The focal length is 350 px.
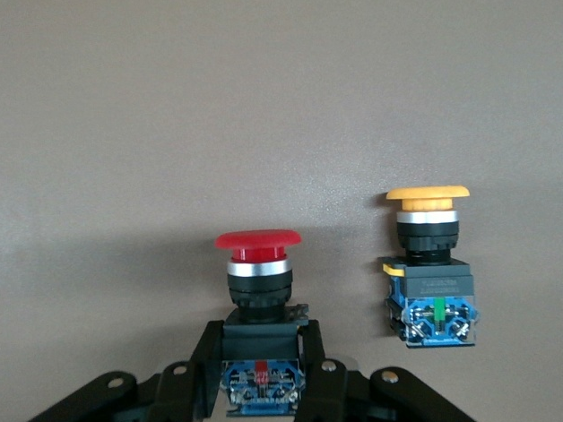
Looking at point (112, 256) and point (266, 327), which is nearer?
point (266, 327)

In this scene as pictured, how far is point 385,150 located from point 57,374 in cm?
21.8

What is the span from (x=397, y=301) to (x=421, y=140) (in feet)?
0.291

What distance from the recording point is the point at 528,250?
18.8cm

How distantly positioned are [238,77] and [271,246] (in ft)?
0.339

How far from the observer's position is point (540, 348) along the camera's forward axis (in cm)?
18.6

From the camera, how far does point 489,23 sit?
0.630 ft

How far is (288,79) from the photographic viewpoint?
7.59 inches

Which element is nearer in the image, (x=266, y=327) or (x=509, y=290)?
(x=266, y=327)

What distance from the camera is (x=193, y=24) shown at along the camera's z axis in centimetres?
19.4

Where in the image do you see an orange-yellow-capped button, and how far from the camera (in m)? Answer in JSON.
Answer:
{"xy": [430, 265], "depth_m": 0.163}

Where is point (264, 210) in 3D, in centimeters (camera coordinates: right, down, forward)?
(-1.0, 0.0, 19.1)

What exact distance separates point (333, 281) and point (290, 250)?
0.095ft

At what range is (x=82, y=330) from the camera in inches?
7.46

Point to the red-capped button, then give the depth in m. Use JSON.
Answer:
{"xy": [258, 255], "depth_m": 0.147}

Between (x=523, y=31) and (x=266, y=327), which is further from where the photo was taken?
(x=523, y=31)

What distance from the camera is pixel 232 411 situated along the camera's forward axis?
14.4cm

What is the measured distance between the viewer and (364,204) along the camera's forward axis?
0.623 feet

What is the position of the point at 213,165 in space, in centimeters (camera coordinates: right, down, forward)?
(-3.7, -2.5, 19.2)
